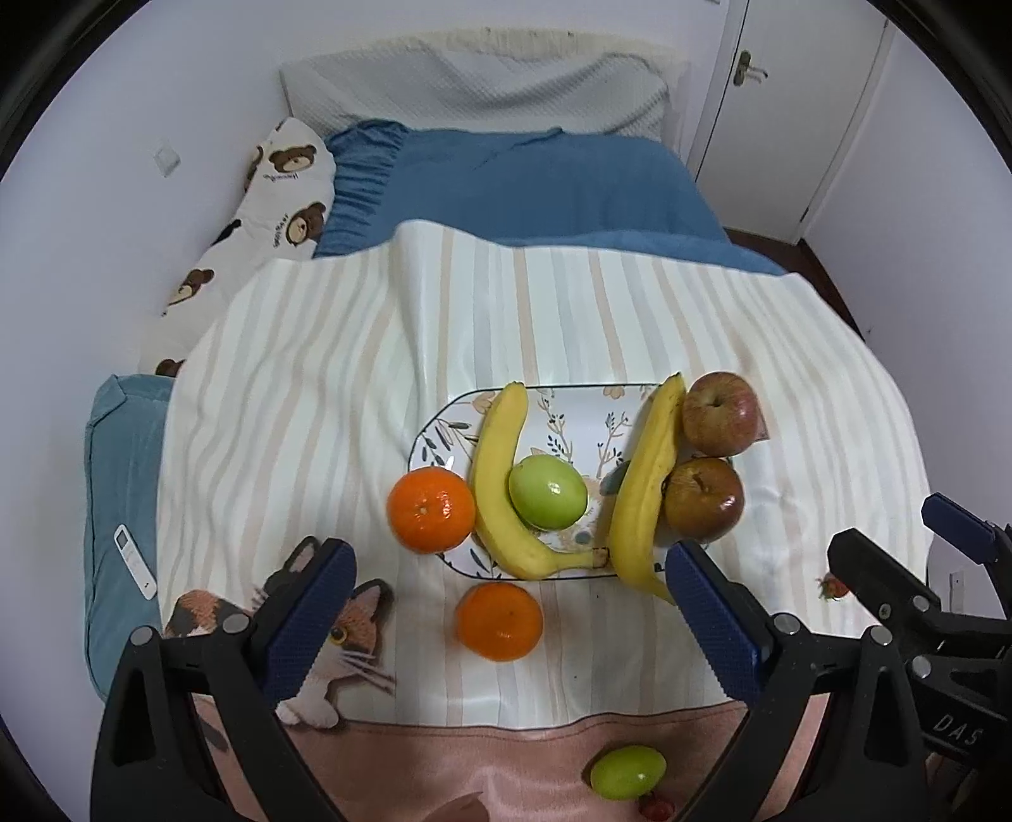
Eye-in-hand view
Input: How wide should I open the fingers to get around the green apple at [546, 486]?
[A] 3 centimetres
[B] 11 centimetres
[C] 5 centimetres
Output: [C] 5 centimetres
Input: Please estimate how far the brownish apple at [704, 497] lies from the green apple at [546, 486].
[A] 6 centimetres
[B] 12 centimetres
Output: [B] 12 centimetres
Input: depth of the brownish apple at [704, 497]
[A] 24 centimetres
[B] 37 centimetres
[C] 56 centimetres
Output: [A] 24 centimetres
